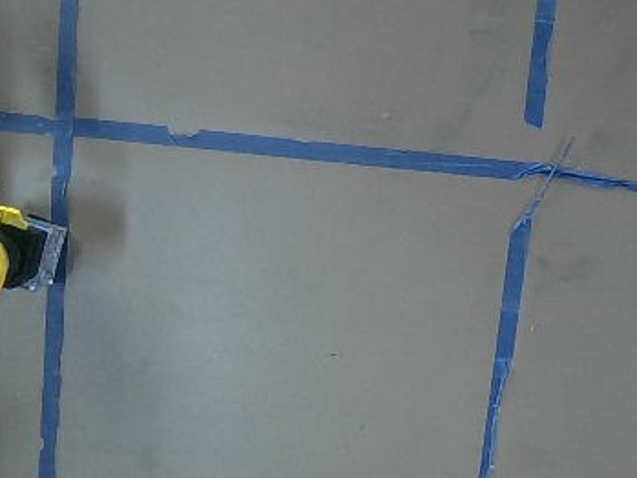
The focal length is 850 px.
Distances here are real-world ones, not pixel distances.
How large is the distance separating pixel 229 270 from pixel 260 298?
22 millimetres

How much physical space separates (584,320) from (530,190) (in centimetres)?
7.6

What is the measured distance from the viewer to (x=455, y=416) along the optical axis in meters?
0.453

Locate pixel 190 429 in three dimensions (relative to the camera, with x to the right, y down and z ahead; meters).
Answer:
(-0.070, 0.105, 0.470)

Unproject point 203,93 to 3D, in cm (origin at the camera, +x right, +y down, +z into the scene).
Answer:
(-5.9, -7.5, 45.0)

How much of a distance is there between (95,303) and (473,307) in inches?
7.98

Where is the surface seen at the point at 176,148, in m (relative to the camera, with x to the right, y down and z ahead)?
(-0.074, -0.047, 0.454)

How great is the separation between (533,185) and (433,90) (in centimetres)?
7.2

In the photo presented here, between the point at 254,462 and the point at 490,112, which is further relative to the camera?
the point at 254,462

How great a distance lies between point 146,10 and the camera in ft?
1.471

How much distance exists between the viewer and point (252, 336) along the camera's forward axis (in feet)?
1.511

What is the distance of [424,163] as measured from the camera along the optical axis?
0.441 metres

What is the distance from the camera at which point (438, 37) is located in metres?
0.434

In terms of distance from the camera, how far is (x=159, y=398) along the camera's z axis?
470 mm

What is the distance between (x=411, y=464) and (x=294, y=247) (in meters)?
0.135

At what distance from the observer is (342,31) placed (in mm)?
439

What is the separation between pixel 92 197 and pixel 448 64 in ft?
0.652

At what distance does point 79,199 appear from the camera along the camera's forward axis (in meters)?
0.463

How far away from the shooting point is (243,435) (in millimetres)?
467

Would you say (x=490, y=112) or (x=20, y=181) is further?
(x=20, y=181)

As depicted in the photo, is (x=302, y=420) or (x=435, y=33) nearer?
(x=435, y=33)
